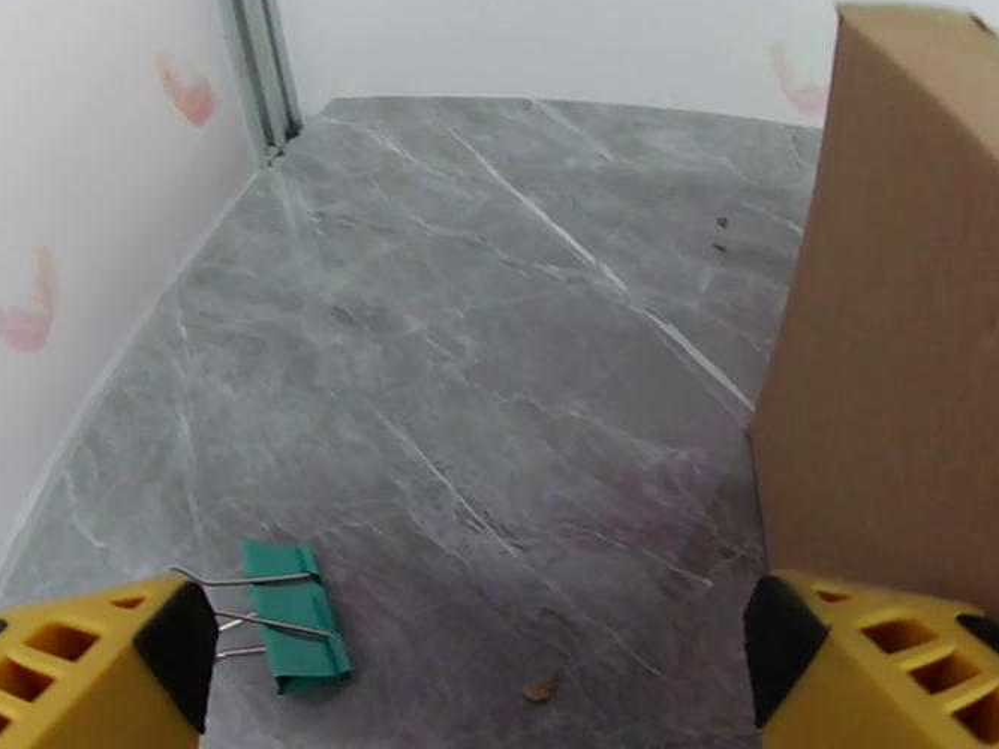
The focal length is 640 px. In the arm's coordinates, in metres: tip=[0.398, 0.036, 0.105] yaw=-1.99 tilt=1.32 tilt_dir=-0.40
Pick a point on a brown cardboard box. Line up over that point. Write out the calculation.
Brown cardboard box: at (924, 424)
Spot straight below the gripper: (510, 719)
Offset right in the picture ~ 0.083 m
Offset up in the picture ~ 0.022 m
Picture right, in the arm's axes = (cos(yaw), sin(yaw)) = (cos(-1.99), sin(-1.99)) = (-0.407, -0.913)
Picture up, in the arm's axes = (-sin(yaw), cos(yaw)) = (0.913, -0.407)
Move = offset right * picture right + offset up * picture up = 0.083 * (-0.407, -0.913) + 0.022 * (0.913, -0.407) = (-0.014, -0.085) m
New position = tip + move = (0.398, 0.036) + (-0.014, -0.085) = (0.384, -0.049) m
Length of the move = sqrt((-0.014)**2 + (-0.085)**2) = 0.086 m
Lined up already (within 0.02 m)? 0.086 >= 0.02, so no
